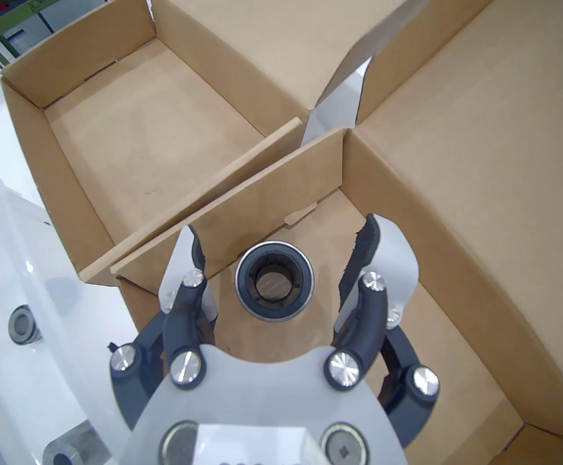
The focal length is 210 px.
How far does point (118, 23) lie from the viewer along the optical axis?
0.261 meters

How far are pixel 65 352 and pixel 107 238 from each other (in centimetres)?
11.7

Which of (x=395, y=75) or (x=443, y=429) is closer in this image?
(x=395, y=75)

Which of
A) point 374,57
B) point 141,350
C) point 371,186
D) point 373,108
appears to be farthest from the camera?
point 371,186

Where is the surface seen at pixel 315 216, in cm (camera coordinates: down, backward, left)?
(-0.7, -21.3, -4.2)

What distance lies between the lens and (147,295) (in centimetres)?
16.6

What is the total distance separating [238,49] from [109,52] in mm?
227

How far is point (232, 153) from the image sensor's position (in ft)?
0.778

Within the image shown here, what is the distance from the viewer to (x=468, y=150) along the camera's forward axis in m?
0.125

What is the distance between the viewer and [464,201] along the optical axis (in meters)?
0.129

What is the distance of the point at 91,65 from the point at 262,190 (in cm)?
33.5

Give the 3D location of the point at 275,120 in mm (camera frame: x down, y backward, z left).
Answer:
(-102, -207, -2)

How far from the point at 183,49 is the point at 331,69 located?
0.215 metres

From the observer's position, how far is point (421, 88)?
13.5cm

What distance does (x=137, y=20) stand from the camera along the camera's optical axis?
0.272 metres

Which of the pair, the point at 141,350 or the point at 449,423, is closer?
the point at 141,350

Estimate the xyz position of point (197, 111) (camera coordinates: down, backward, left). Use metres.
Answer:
(-0.138, -0.256, 0.093)

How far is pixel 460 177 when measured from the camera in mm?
129

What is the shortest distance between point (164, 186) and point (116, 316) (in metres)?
0.138

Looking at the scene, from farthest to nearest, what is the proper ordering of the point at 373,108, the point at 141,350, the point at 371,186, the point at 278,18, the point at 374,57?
the point at 278,18
the point at 371,186
the point at 373,108
the point at 374,57
the point at 141,350

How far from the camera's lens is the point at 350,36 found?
175mm

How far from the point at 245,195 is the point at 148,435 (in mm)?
135

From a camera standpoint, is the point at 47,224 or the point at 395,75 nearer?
the point at 395,75
